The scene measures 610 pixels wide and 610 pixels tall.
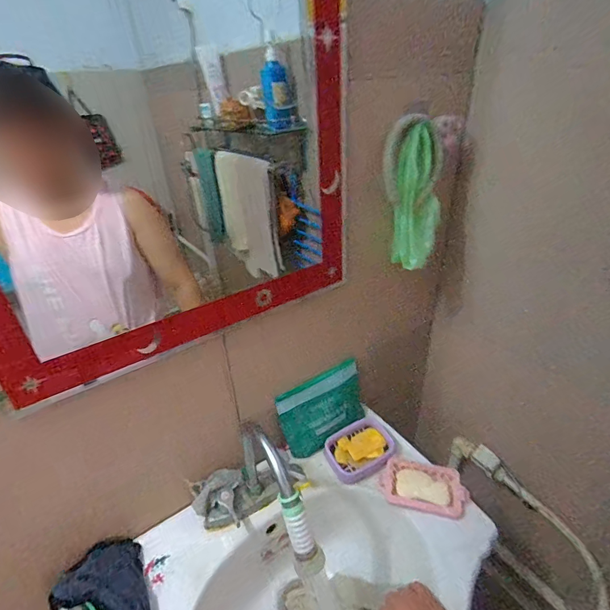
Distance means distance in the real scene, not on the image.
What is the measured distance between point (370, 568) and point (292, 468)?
0.216 metres

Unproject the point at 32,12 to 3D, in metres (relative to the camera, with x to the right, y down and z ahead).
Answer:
(-1.140, -1.225, 1.575)

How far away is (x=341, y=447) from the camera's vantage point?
0.723 meters

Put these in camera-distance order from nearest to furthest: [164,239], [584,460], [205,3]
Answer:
[584,460] → [164,239] → [205,3]

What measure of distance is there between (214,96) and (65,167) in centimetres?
66.3

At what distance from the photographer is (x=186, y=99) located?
6.306 ft

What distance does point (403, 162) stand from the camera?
0.599 meters

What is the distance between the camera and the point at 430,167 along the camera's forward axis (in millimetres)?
622

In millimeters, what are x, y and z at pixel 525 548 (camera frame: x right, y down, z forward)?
(484, 536, 827)

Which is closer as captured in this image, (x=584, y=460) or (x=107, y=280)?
(x=584, y=460)

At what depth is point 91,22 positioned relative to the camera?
1687 mm

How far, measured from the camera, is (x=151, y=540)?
61.9cm

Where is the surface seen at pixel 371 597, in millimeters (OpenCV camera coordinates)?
(106, 468, 602)

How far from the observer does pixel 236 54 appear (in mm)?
1162

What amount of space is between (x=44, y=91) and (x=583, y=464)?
4.044 ft

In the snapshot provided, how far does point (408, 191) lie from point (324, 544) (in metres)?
0.650

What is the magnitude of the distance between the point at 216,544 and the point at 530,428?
2.157 feet

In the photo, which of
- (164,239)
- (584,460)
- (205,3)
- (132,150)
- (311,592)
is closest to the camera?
(311,592)

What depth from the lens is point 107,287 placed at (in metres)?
0.857

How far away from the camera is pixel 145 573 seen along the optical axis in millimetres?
576

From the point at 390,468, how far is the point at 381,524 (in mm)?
95

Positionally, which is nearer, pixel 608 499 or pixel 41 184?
pixel 608 499
